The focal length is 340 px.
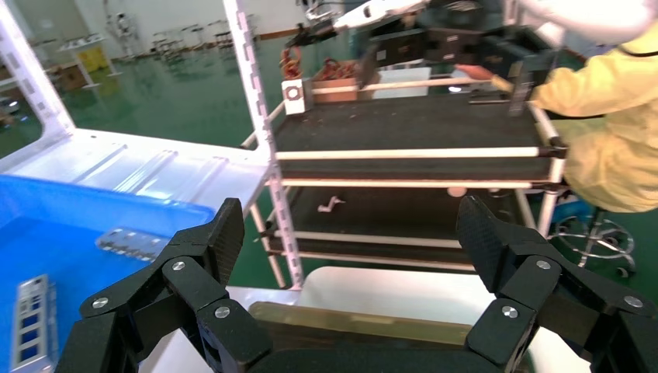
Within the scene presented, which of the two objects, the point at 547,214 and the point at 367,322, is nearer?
the point at 367,322

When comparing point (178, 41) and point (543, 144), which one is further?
point (178, 41)

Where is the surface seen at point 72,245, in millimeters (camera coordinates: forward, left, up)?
(478, 367, -79)

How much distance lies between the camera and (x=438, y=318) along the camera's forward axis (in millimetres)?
662

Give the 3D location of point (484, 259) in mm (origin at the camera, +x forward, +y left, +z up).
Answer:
(133, -61, -27)

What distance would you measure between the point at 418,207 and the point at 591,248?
96.4 cm

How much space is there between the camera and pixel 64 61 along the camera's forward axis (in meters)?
4.856

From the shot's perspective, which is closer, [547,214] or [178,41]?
[547,214]

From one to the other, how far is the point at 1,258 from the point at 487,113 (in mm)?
1472

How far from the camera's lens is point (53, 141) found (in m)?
0.725

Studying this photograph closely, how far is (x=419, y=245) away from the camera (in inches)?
51.84

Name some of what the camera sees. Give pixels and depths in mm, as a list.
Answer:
- black cart (412, 148): 1197 mm

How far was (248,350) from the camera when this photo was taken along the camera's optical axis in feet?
0.244

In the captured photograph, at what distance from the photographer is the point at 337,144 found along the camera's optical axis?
1337 mm

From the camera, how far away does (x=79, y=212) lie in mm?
495

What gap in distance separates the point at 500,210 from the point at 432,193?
11.62 inches

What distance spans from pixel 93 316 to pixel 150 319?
0.016 meters

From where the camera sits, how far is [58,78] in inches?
185.42
